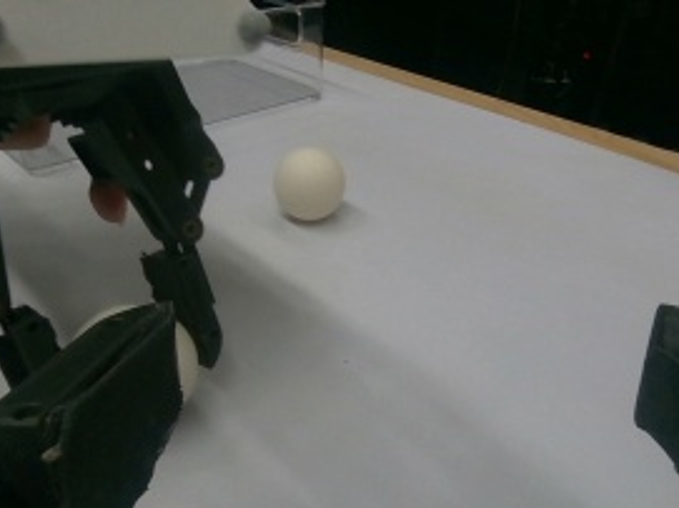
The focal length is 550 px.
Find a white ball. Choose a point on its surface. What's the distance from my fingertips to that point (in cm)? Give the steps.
Where the fingertips would meet: pixel (395, 331), depth: about 11.2 cm
White ball: pixel (311, 176), depth: about 28.6 cm
Ahead = object depth - fingertip depth = 28.6 - 11.2 = 17.4 cm
Right of the fingertips: about -3.0 cm
Down from the fingertips: about -7.1 cm
Total distance = sqrt(ahead^2 + right^2 + down^2) = sqrt(17.4^2 + (-3.0)^2 + (-7.1)^2) = 19.0 cm
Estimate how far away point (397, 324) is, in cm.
24.1
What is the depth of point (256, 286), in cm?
25.8
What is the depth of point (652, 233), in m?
0.311
